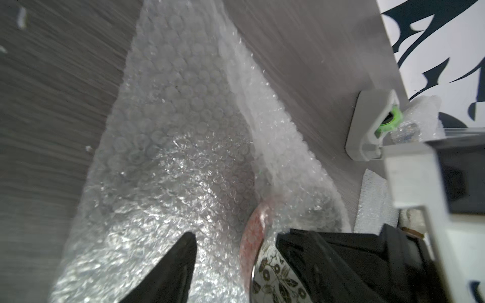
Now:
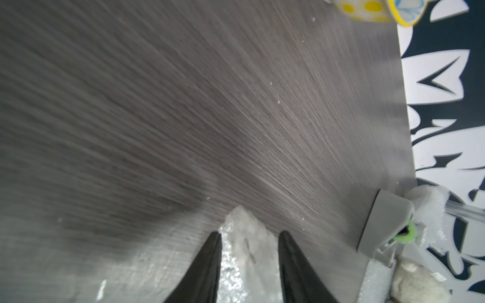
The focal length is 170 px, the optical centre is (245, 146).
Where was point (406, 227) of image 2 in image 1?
[390, 114]
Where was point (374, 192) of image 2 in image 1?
[356, 94]
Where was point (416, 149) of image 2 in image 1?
[404, 71]
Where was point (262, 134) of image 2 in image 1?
out of view
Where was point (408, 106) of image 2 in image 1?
[384, 15]
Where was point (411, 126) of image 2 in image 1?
[392, 42]
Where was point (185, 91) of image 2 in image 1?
out of view
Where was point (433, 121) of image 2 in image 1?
[412, 26]
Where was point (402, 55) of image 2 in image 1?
out of view
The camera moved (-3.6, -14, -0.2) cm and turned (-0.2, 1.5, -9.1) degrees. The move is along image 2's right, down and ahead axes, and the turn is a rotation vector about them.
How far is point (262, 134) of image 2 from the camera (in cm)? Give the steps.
In image 1: out of view, so can't triangulate
Estimated depth ≈ 12.3 cm
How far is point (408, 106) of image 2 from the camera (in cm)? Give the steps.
In image 1: (384, 15)
Lens distortion: small, but non-square pixels can throw off triangulation
Estimated depth ≈ 39.8 cm
